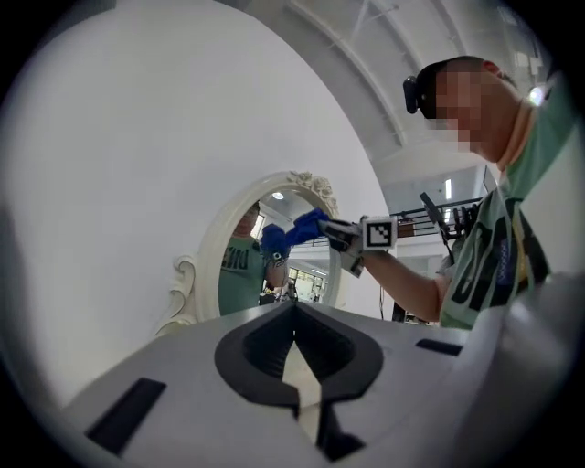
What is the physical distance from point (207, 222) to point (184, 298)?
16.9 centimetres

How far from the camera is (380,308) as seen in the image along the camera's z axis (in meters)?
0.963

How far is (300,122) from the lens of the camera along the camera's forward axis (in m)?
0.575

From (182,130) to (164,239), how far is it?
11.31 inches

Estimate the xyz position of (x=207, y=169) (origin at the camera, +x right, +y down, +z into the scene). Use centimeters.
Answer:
(-21.2, -16.3, 29.5)

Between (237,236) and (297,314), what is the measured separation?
0.287 m

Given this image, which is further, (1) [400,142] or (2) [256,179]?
(1) [400,142]

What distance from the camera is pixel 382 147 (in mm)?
3848

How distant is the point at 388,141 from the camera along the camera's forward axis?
3618 mm

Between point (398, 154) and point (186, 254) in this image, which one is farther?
point (398, 154)

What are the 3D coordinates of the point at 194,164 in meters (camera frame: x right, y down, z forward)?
(-0.240, -0.170, 0.274)

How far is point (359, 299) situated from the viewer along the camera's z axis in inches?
26.93

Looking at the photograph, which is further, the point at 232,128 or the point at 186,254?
the point at 232,128

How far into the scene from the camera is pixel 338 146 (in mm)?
815

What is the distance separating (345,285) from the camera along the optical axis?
577 mm

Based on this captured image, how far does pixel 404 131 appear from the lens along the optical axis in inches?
125.28

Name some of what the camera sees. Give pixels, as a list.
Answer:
- mirror [240, 273]
- cloth [298, 228]

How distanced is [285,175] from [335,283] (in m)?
0.472
